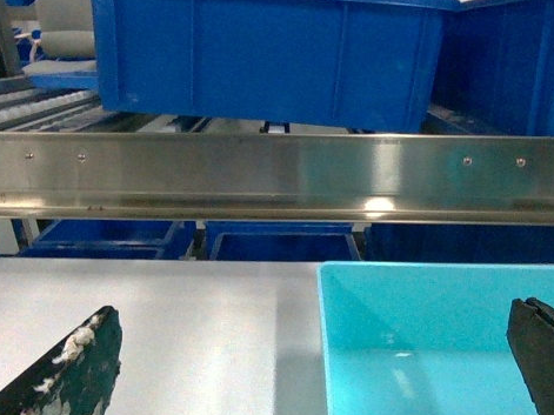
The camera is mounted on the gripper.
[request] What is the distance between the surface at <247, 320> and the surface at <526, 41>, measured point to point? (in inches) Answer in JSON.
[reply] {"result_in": 16.8}
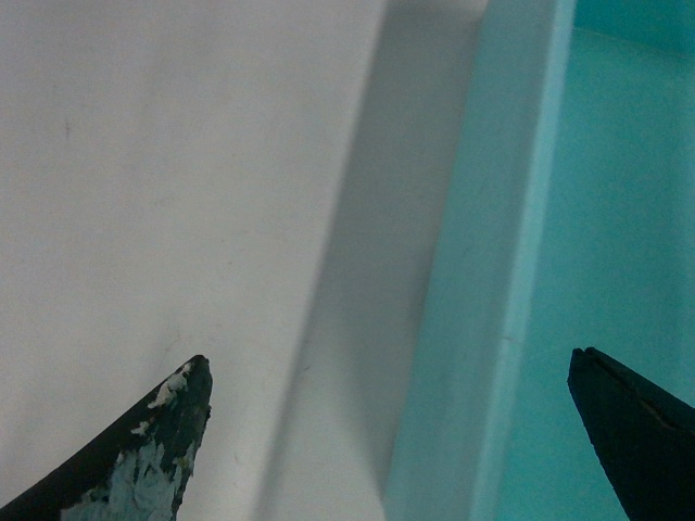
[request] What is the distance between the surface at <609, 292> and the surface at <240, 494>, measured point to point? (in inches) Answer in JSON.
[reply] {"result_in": 6.1}
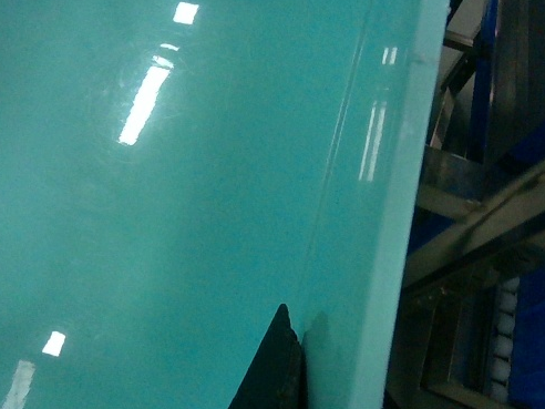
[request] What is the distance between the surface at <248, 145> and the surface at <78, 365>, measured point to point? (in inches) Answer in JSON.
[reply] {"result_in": 4.1}
